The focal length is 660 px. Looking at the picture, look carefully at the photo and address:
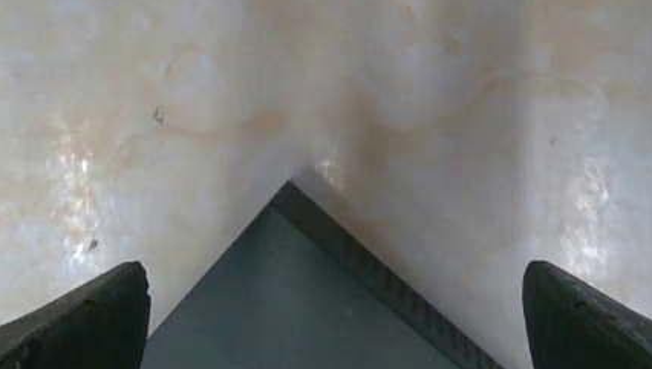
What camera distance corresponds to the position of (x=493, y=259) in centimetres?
19.1

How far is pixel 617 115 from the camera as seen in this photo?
177mm

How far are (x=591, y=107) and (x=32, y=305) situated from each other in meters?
0.183

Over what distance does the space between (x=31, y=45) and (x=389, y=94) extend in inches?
4.19

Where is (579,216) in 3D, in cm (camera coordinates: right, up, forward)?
(7.2, -0.9, 18.5)

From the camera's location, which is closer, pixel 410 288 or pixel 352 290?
pixel 352 290

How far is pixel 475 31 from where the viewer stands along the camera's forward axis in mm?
177

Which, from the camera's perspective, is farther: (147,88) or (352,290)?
(147,88)

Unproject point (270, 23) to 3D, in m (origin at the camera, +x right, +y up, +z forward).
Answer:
(-0.015, 0.045, 0.185)

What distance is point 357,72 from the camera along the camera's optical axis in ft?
0.606

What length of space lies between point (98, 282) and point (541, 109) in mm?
121

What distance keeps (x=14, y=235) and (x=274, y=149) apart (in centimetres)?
9.0

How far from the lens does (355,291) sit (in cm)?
17.3

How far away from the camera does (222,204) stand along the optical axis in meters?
0.200

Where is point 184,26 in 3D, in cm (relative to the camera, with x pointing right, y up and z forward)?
(-4.0, 4.5, 18.9)

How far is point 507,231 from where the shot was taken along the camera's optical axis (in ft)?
0.620

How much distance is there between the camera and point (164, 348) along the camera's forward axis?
0.609 ft

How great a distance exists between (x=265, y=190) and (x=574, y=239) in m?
0.091

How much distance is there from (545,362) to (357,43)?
0.098 m

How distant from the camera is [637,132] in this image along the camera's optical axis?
17.7 cm
